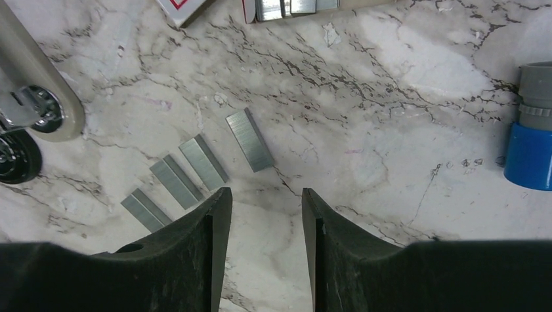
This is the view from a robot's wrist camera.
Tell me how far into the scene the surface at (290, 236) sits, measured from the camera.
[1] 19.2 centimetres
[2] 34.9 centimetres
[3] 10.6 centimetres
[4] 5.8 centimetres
[1]
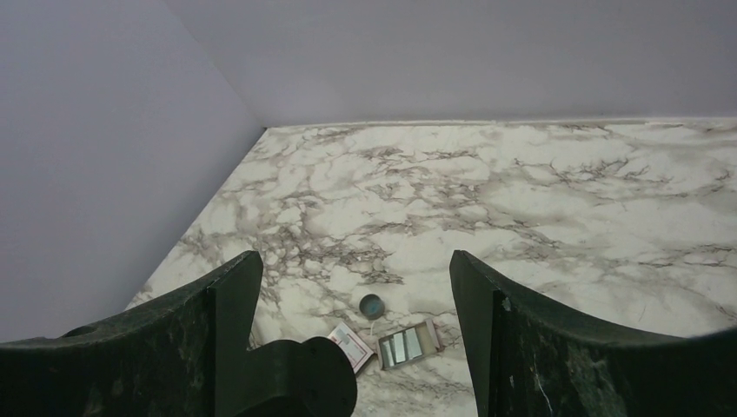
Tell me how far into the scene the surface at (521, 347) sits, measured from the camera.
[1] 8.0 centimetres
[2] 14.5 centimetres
[1]
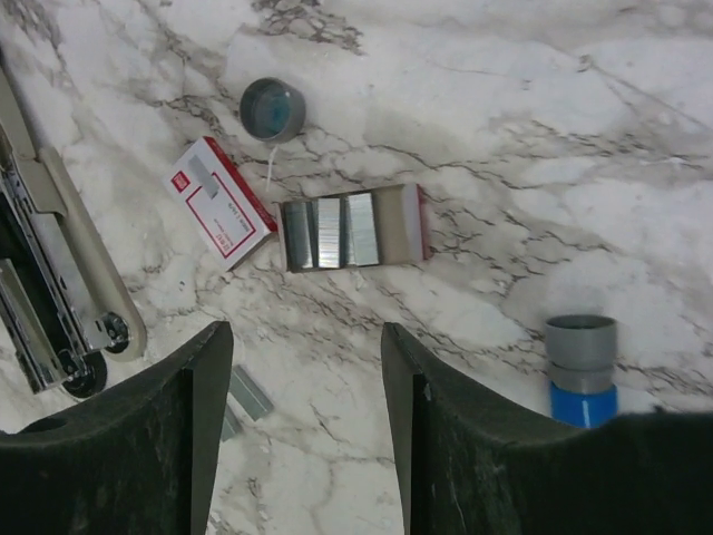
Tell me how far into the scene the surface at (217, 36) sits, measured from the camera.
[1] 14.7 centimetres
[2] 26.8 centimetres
[2]
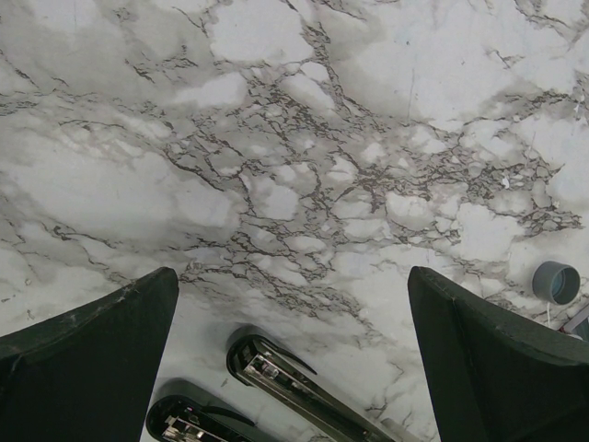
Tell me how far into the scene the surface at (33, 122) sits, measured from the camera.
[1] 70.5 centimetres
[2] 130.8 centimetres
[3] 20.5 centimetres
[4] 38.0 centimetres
[3]
